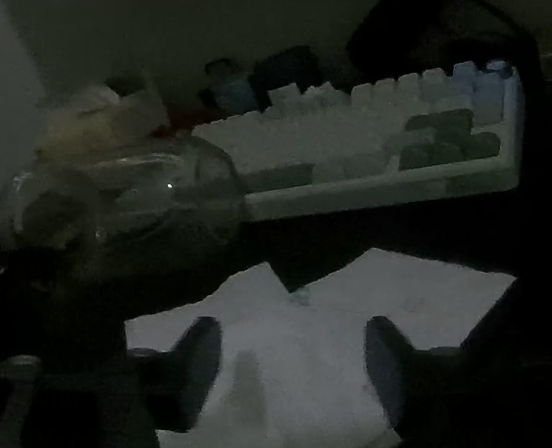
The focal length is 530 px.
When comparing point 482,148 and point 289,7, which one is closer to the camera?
point 482,148

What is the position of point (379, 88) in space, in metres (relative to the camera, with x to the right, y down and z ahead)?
(0.075, -0.097, 0.374)

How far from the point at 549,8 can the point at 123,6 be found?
518 mm

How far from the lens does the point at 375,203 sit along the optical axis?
0.296m

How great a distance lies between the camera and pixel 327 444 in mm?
163

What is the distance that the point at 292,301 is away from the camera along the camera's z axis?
0.802ft

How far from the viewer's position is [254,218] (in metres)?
0.340

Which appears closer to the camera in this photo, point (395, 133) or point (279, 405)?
point (279, 405)

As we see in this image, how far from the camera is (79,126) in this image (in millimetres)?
568

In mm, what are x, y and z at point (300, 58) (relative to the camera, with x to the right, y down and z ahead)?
(23, -155, 486)

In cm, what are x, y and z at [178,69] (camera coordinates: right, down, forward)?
(-12.7, -19.9, 66.5)

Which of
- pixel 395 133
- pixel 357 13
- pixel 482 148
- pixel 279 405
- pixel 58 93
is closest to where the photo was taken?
pixel 279 405

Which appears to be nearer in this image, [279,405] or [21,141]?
[279,405]

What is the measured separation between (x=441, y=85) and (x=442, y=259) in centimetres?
15.8

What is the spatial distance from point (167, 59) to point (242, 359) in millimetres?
537

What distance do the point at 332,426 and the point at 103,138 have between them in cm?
45.1

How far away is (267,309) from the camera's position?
24.7 centimetres

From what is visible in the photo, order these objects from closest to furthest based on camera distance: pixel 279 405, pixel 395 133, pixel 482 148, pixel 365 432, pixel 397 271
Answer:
pixel 365 432 < pixel 279 405 < pixel 397 271 < pixel 482 148 < pixel 395 133

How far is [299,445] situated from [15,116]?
82.6 centimetres

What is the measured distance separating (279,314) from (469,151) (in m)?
0.132

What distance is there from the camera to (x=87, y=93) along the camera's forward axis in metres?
0.584

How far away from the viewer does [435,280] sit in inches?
8.69

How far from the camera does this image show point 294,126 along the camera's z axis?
38.9 centimetres
